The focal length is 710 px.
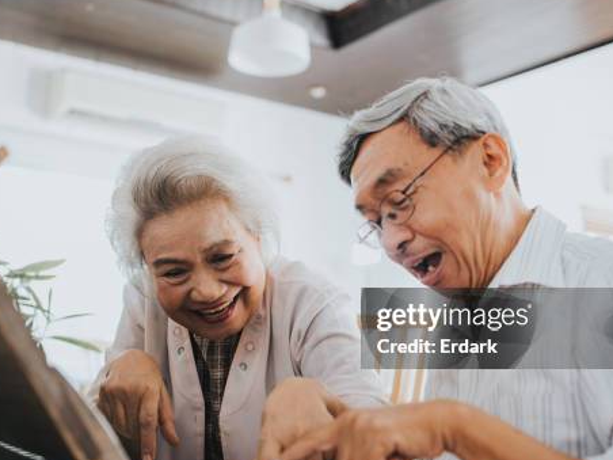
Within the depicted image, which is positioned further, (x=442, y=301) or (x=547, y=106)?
(x=547, y=106)

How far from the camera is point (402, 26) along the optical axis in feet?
13.4

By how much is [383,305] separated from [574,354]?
0.50m

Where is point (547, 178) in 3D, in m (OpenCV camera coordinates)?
(1.74, -0.37, 5.21)

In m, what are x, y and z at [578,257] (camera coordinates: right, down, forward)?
(0.38, 0.04, 1.01)

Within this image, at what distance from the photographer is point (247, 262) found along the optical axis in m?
1.34

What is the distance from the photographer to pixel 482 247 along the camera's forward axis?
109cm

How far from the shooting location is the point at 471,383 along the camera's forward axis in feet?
3.45

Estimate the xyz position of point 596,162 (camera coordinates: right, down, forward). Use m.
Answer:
(2.19, -0.51, 5.48)

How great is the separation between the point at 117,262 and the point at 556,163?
4.39 m

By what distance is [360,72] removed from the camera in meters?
4.76

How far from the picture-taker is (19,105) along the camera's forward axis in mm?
4573

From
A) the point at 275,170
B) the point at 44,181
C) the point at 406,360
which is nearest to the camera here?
the point at 406,360

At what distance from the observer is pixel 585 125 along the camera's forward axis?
17.2 ft

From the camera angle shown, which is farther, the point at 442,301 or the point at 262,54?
the point at 262,54

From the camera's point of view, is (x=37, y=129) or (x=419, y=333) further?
(x=37, y=129)

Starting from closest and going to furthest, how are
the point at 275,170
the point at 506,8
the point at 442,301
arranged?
1. the point at 442,301
2. the point at 506,8
3. the point at 275,170

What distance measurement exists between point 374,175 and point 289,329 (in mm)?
410

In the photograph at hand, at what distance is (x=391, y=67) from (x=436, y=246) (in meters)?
3.73

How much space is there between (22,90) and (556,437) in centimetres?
443

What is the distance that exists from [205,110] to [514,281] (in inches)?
169

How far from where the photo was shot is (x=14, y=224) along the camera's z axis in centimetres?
439

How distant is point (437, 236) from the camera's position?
1.09 m
